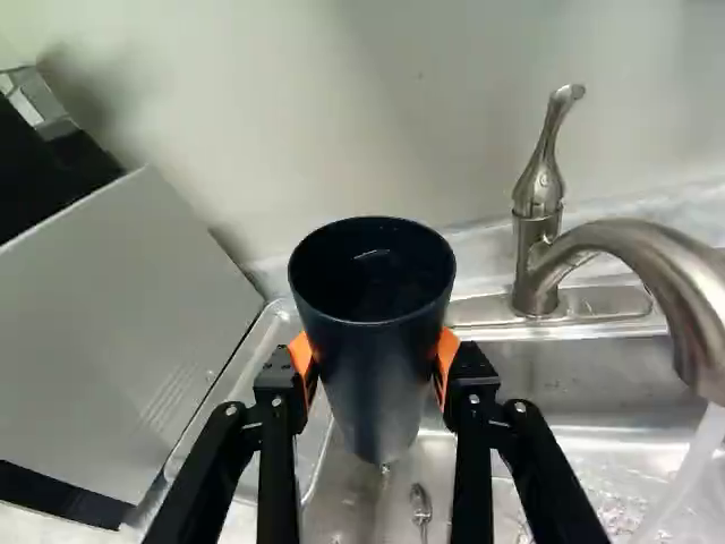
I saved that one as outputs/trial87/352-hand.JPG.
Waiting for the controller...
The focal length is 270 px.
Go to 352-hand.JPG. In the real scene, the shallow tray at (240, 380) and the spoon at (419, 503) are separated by 353 mm, point to point.
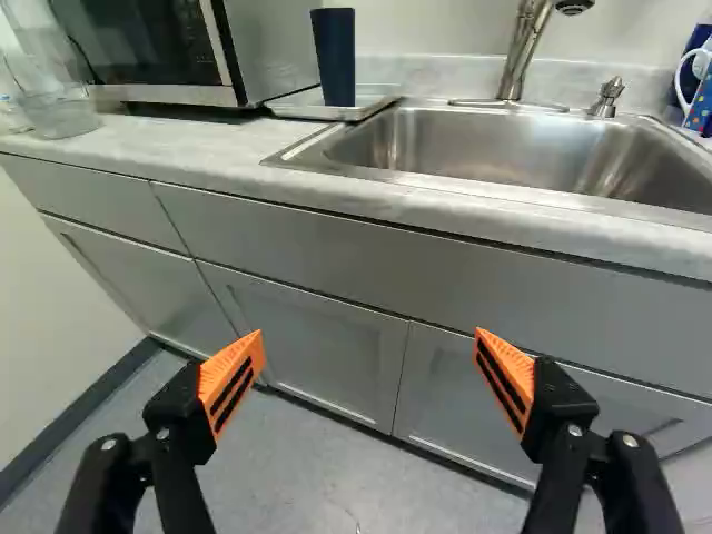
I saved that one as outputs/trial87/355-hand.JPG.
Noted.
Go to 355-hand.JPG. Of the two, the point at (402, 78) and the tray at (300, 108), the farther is the point at (402, 78).
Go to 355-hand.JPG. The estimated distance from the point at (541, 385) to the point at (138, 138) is 691 mm.
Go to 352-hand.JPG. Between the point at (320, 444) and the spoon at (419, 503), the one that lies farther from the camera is the spoon at (419, 503).
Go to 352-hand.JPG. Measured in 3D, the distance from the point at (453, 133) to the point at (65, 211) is 462 mm.
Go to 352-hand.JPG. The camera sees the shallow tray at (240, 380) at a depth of 472 mm.
